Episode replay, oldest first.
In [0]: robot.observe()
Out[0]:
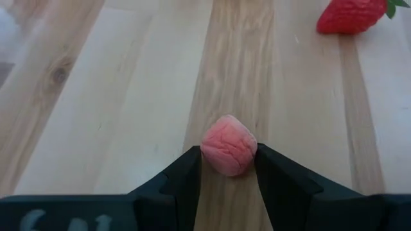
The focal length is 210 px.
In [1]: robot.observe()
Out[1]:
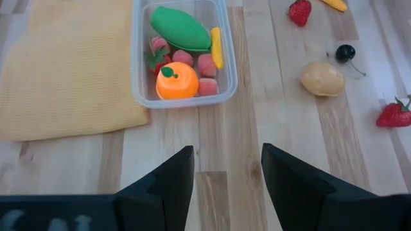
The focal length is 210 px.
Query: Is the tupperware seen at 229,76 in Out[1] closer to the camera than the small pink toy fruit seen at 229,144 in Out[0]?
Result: no
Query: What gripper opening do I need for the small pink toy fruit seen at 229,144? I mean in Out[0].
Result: 0.028 m
